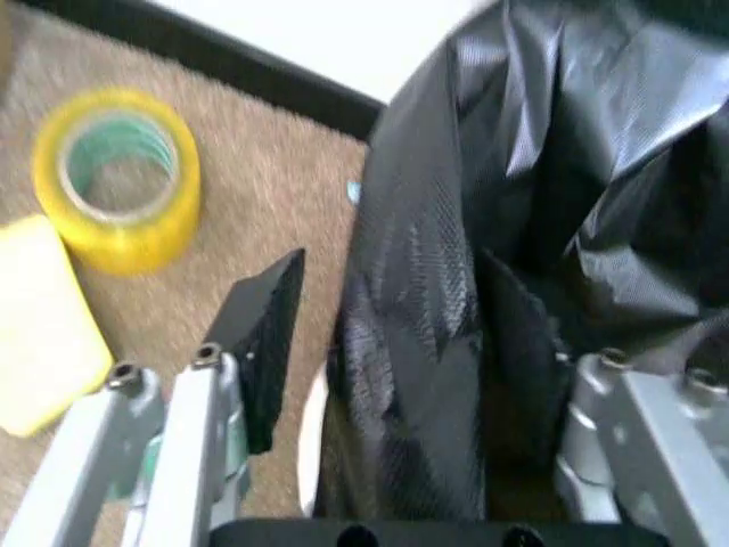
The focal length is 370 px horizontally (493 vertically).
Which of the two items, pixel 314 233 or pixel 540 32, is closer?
pixel 540 32

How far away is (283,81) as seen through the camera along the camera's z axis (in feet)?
1.315

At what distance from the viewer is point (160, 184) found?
353mm

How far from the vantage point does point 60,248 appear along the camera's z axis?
0.944ft

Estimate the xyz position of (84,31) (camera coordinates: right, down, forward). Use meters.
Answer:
(-0.284, -0.188, 0.373)

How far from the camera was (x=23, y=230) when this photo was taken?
280 millimetres

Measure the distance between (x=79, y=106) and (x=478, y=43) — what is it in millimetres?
347

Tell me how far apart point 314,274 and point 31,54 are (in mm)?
314

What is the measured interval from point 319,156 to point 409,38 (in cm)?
13.6

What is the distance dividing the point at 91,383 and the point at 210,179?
17.6 cm

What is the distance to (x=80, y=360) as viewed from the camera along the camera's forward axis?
0.272 meters

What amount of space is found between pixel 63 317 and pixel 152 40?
0.230 m

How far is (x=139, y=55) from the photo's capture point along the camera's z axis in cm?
38.4

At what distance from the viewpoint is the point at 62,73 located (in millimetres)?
356

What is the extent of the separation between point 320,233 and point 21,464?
0.900ft

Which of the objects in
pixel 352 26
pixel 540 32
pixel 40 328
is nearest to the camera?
pixel 540 32

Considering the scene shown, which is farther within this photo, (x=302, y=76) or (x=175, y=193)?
(x=302, y=76)

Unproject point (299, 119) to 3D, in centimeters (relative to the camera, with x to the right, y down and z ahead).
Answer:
(-7.4, -13.7, 42.8)

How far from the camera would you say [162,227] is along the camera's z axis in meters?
0.313

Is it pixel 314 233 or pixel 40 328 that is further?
pixel 314 233

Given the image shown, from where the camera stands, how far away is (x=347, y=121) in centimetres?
42.9

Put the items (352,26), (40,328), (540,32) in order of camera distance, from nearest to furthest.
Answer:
1. (540,32)
2. (40,328)
3. (352,26)

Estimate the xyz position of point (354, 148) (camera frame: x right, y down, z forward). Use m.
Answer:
(-0.010, -0.114, 0.440)
